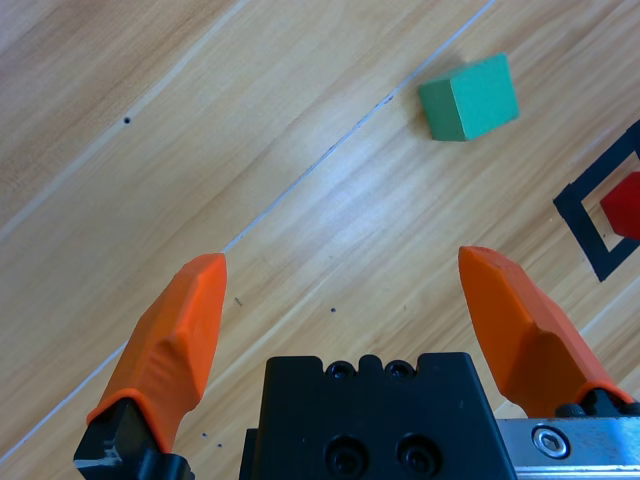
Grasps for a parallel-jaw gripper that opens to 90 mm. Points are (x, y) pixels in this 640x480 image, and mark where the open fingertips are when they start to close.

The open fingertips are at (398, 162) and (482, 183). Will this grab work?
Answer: No

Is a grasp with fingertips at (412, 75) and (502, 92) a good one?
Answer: Yes

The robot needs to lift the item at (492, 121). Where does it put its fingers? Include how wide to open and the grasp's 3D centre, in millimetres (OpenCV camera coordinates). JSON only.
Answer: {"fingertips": [[440, 57], [465, 145]], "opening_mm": 61, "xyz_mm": [91, -95, 265]}

